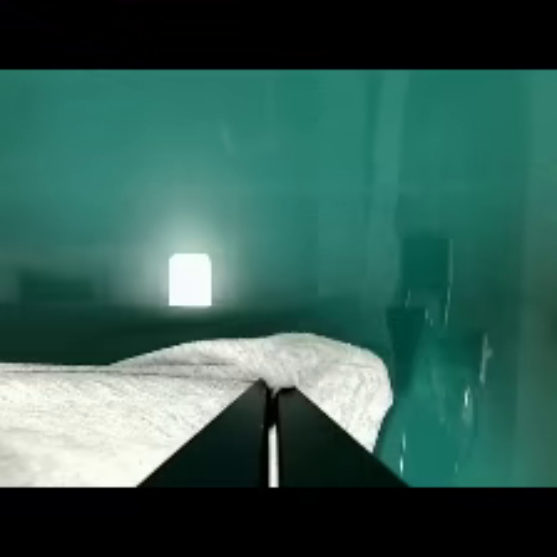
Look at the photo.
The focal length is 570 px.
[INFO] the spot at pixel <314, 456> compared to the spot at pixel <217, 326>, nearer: spot at pixel <314, 456>
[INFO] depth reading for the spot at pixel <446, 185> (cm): 27
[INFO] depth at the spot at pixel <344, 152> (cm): 27
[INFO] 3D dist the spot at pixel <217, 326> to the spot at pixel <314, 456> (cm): 17
